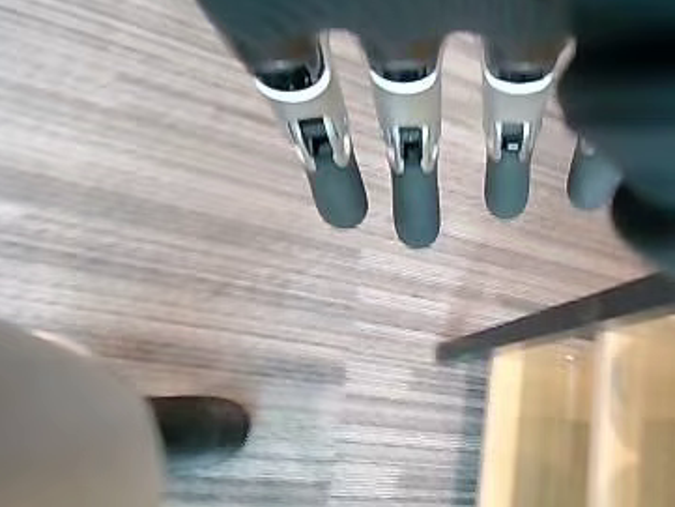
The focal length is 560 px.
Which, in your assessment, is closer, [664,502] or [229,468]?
[664,502]

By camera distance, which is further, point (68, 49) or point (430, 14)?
point (68, 49)

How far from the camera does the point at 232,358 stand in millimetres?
566

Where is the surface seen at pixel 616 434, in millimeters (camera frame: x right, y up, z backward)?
(184, -120, -338)

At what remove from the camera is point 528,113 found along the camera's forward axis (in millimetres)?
123

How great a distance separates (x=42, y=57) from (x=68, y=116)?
0.191ft

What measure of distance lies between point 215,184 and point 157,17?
0.577 ft

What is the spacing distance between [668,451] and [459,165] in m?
0.433

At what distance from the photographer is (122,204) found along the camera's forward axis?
0.582 metres

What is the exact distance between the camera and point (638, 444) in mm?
327

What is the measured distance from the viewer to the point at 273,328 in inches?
22.90

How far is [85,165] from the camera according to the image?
1.917ft

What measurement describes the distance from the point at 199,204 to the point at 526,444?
0.392 meters

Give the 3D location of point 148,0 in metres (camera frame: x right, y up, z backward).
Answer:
(-0.179, 0.247, -0.640)

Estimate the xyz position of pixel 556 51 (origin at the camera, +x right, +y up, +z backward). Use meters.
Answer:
(0.031, 0.029, -0.079)

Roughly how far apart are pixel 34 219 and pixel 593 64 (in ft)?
1.918

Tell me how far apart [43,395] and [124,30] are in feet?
1.730

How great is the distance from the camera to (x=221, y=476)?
53.6cm

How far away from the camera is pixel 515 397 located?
50.1 centimetres

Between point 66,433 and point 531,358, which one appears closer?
point 66,433

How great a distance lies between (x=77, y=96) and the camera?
1.966 feet

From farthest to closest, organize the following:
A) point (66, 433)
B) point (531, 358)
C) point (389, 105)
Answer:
point (531, 358), point (66, 433), point (389, 105)

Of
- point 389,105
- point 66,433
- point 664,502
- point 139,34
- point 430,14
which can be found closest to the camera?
point 430,14
